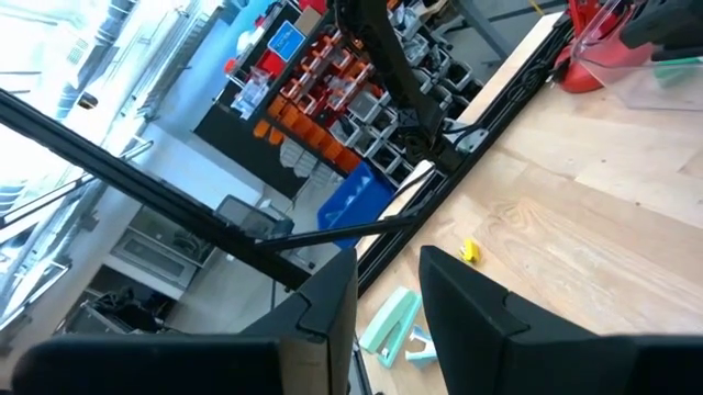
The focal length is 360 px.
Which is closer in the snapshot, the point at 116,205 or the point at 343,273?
the point at 343,273

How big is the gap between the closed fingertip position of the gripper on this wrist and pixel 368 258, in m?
0.642

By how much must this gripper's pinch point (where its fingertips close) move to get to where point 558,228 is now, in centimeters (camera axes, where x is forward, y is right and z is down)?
(33.5, 24.7, 1.7)

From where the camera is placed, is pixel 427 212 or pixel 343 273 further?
pixel 427 212

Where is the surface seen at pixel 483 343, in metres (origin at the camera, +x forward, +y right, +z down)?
(0.065, 0.024, 0.026)

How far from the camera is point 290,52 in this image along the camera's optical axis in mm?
2127

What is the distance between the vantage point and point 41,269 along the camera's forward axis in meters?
4.649

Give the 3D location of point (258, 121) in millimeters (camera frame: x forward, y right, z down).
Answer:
(2653, -705, -588)

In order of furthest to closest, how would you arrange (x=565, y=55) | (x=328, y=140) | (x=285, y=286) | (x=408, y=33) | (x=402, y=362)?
(x=328, y=140) → (x=408, y=33) → (x=285, y=286) → (x=565, y=55) → (x=402, y=362)

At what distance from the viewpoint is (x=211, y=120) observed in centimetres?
466.8

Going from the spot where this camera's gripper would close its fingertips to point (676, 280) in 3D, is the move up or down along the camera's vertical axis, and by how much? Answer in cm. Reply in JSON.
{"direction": "down", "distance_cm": 5.3}

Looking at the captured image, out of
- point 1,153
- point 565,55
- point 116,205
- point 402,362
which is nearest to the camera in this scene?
point 402,362

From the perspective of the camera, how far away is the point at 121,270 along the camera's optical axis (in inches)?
202.45

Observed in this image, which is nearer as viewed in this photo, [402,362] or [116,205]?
[402,362]

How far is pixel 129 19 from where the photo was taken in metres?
3.748

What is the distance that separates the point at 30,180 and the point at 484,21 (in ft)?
16.597

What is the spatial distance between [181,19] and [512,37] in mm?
3958

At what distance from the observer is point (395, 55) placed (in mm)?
526

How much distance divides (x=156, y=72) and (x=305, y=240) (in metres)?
5.024

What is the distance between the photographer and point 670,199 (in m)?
0.358

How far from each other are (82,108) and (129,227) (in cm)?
176.2

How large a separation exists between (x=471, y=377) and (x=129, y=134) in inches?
229.76

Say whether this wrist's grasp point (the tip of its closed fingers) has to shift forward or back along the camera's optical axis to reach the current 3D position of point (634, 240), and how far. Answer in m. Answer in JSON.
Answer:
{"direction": "forward", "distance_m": 0.254}

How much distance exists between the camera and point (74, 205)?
4684 mm

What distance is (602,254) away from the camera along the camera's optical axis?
1.250ft

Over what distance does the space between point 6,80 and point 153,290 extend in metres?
3.223

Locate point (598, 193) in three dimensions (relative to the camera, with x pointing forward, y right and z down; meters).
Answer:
(0.427, 0.296, -0.008)
